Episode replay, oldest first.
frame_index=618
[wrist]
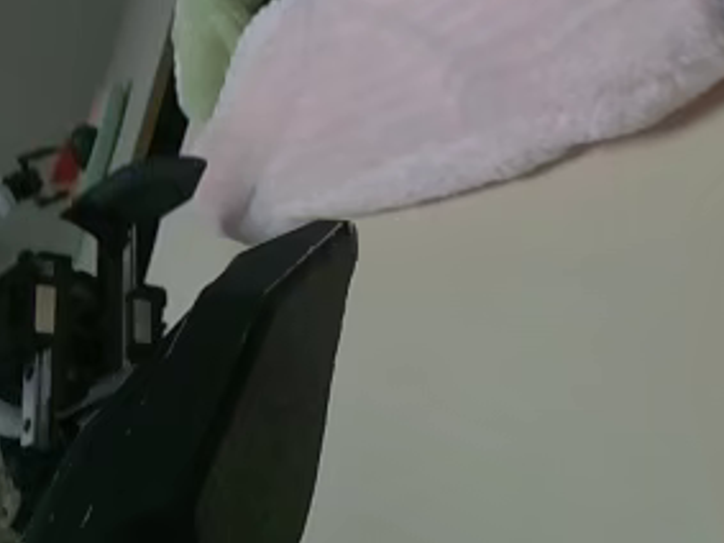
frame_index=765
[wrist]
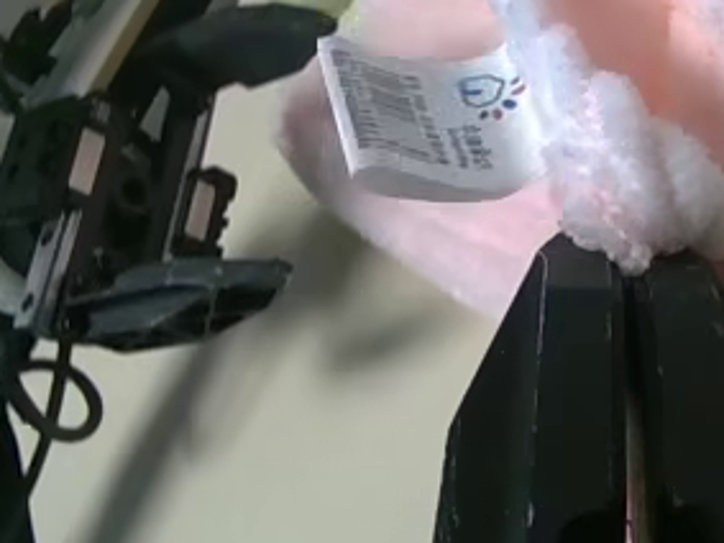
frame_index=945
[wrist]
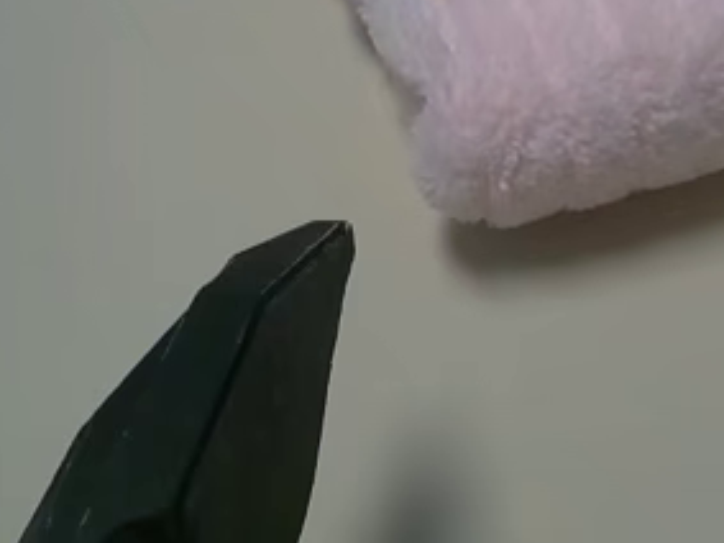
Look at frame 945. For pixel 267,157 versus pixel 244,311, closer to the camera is pixel 244,311.
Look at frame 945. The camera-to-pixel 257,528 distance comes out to 9.7 centimeters.
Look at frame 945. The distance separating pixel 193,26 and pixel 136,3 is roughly 1.5 centimeters.
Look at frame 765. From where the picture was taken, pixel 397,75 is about 17.5 centimeters away.
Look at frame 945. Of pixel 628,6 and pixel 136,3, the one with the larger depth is pixel 136,3.
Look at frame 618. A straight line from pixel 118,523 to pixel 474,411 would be 16.0 centimeters long.
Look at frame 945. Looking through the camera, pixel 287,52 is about 20.9 centimeters away.
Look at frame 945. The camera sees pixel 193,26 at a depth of 21.4 centimeters.
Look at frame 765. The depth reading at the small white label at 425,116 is 17.0 centimeters.
